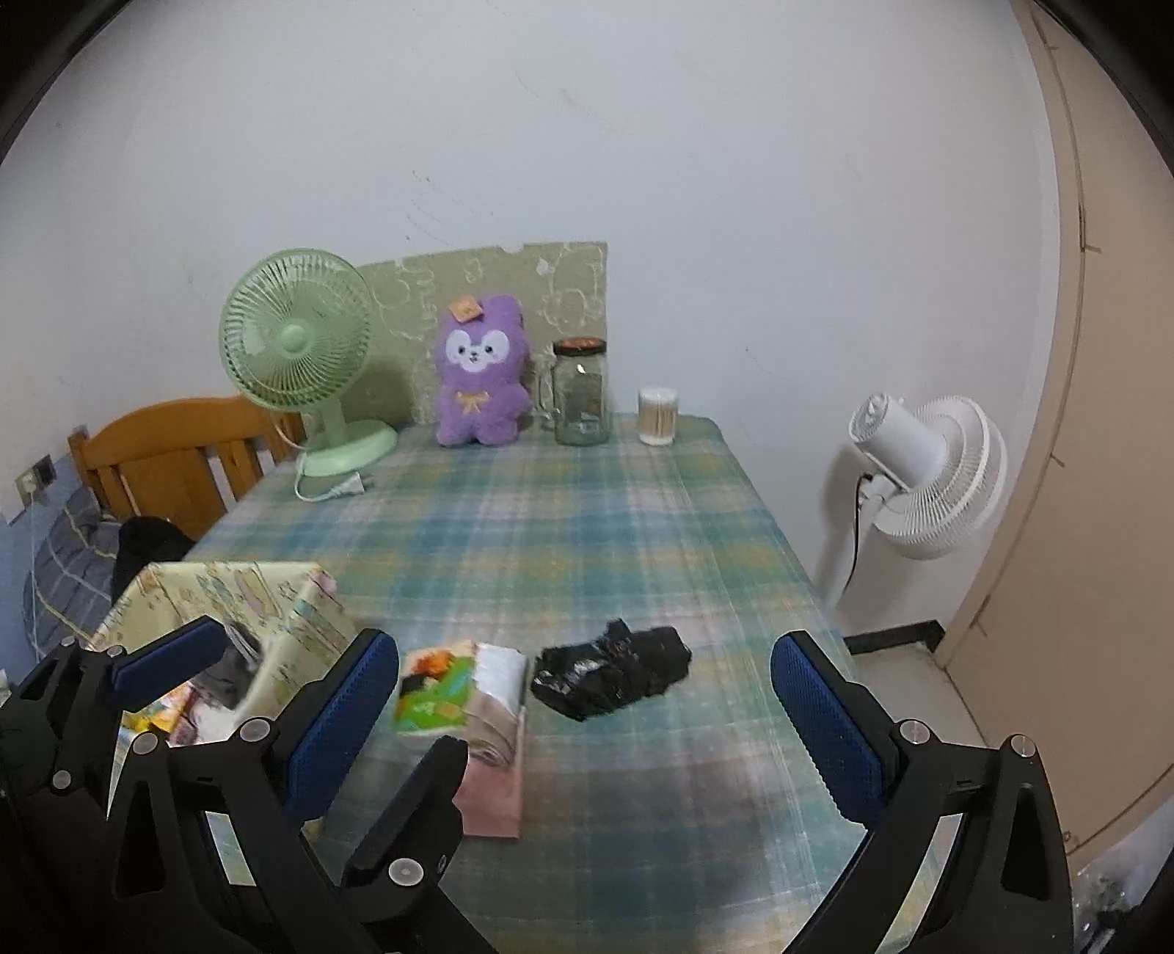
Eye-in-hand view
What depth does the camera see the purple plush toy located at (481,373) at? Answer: The purple plush toy located at (481,373) sits about 587 mm away.
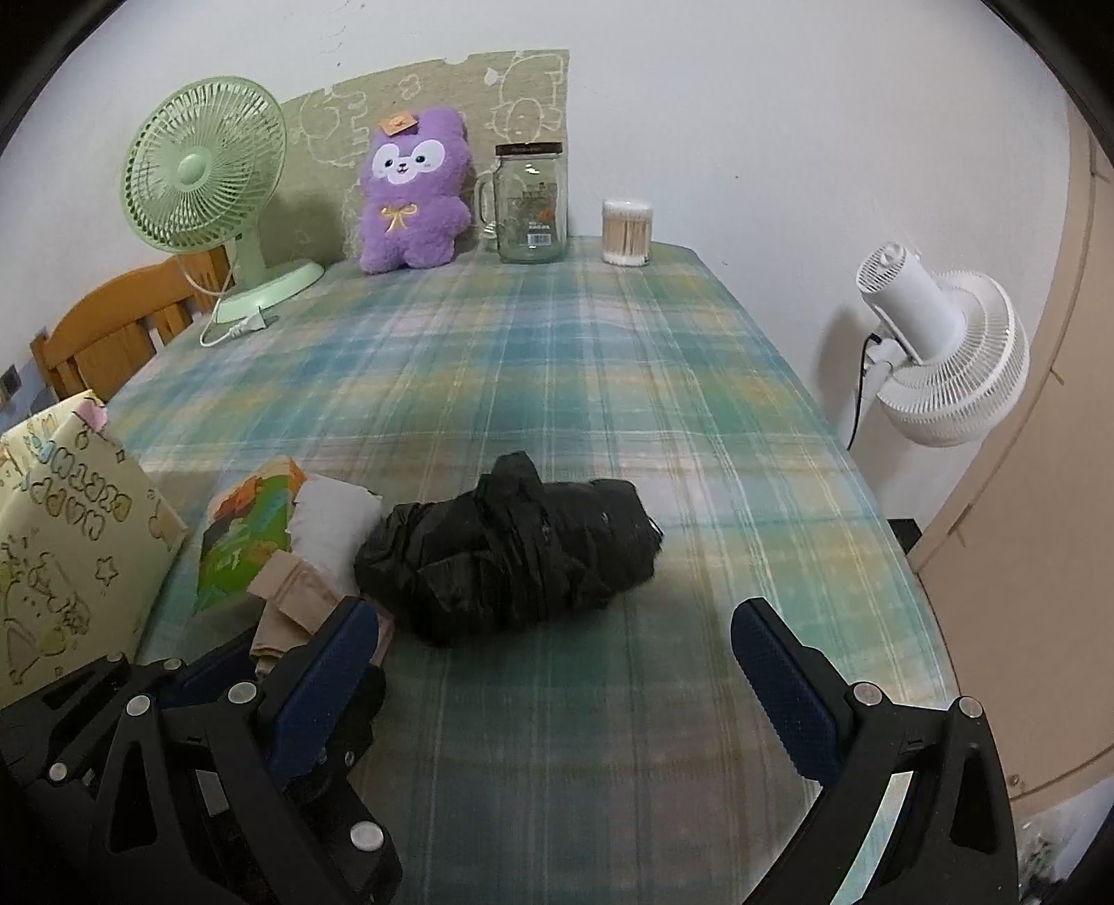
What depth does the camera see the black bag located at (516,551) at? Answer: The black bag located at (516,551) sits about 127 mm away.
